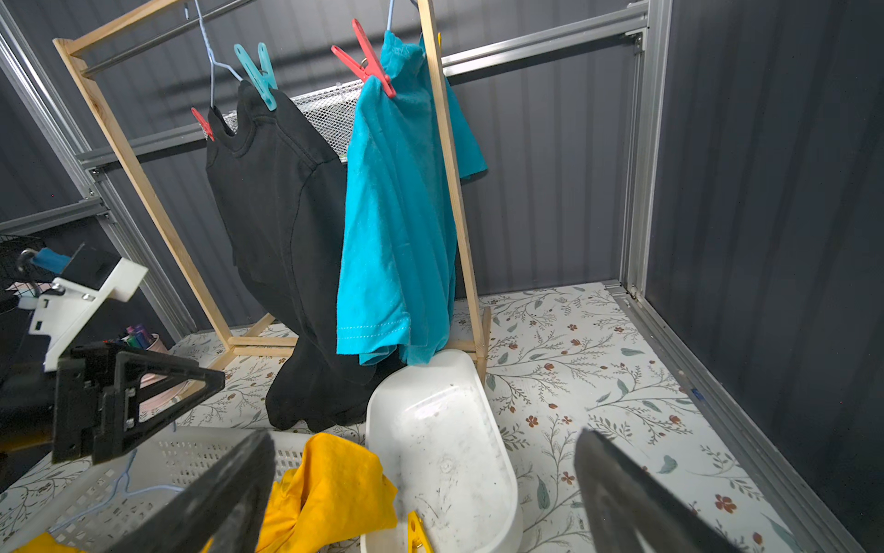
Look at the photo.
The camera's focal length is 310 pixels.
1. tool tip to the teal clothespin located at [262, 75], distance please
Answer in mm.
364 mm
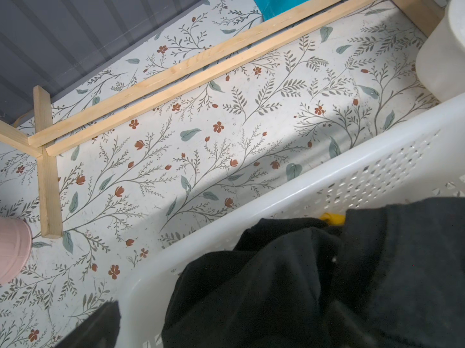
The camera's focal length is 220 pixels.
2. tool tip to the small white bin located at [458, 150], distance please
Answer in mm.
241 mm
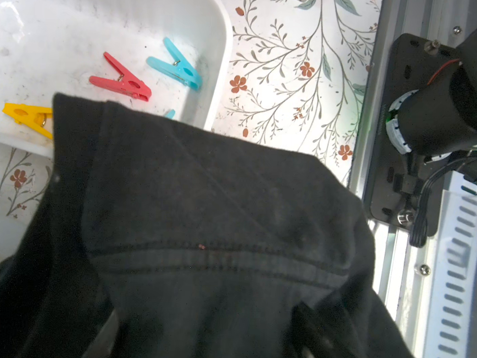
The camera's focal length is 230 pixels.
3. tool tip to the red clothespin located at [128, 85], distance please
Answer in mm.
200 mm
